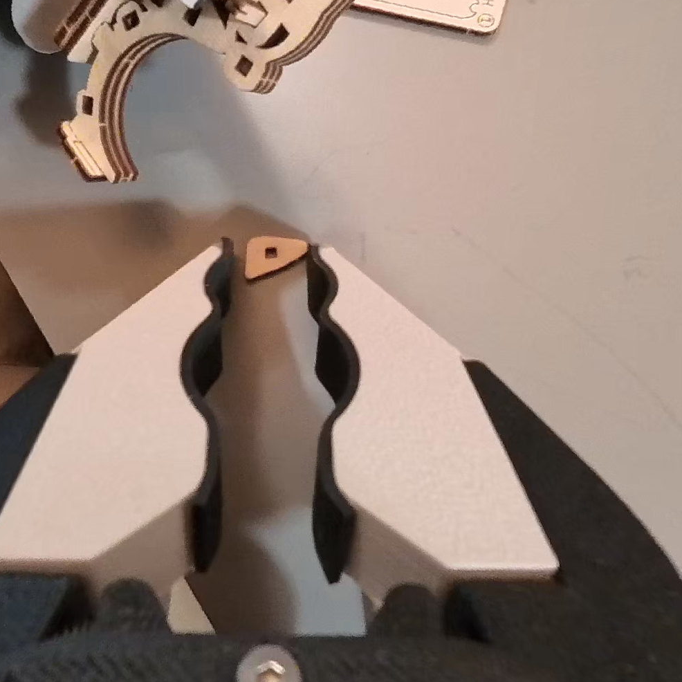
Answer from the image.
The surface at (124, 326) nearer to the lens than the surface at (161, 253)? yes
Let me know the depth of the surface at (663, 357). about 15.6 cm
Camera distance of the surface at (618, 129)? about 16.5 cm
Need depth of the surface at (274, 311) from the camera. about 15.3 cm
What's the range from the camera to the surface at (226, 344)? about 15.1 cm
